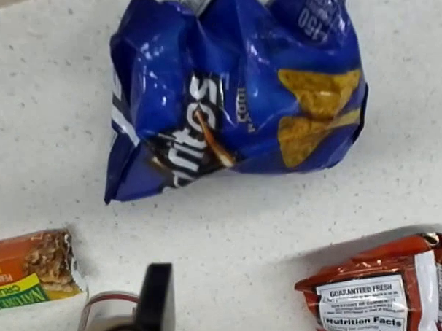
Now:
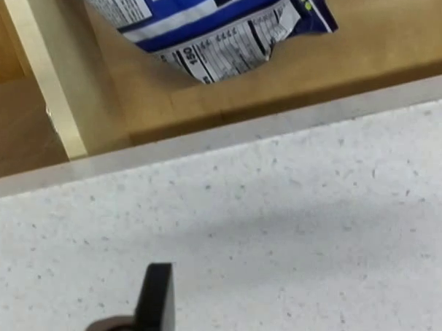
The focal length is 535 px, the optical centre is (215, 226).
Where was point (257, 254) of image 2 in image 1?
hidden
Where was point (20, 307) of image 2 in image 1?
[5, 139]
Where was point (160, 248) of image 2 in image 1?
hidden
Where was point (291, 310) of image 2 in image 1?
hidden
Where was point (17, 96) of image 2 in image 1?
out of view
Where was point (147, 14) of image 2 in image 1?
out of view
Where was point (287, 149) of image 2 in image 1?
out of view
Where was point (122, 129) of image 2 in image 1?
out of view
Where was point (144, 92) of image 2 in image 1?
out of view
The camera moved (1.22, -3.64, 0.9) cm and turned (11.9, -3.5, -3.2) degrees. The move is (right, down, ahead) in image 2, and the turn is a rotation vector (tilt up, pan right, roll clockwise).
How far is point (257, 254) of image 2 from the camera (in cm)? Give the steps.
Same point in image 1: hidden, so can't triangulate
Estimated depth ≈ 27.1 cm
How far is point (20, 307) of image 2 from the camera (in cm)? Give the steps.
Same point in image 1: (5, 139)
Lens distortion: small
Corrected for the turn = (5, 139) rotated by (-11.9, 3.5, 3.2) degrees = (46, 241)
Shift in y = 241 - 307 = -66 px
Pixels from centre = 241 - 226 = 15 px
Depth = (focal length × move down - pixels from centre × move ahead) / shift = (535 × (-3.64) - 15 × 0.9) / (-66) = (-1947.4 - 13.5) / (-66) = -1960.9 / (-66) = 29.7 cm
